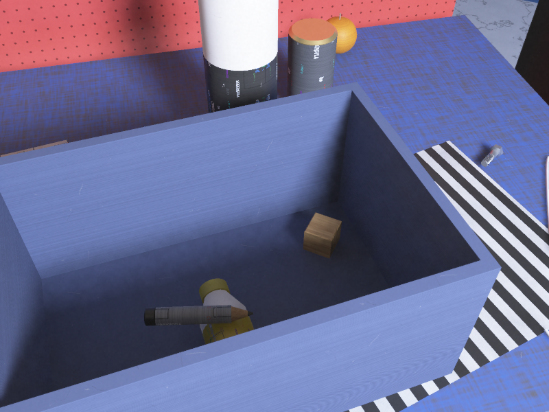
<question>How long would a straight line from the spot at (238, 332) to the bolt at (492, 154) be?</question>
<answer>around 0.439 m</answer>
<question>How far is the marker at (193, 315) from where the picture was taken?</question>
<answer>around 0.540 m</answer>
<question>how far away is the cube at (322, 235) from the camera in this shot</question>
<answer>around 0.649 m</answer>
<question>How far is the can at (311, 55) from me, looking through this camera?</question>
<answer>around 0.778 m</answer>
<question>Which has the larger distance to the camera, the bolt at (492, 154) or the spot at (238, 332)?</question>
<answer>the bolt at (492, 154)</answer>
